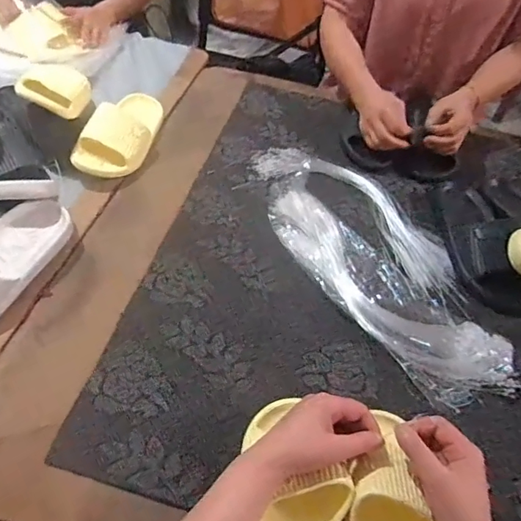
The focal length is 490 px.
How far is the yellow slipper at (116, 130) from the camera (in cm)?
87.4
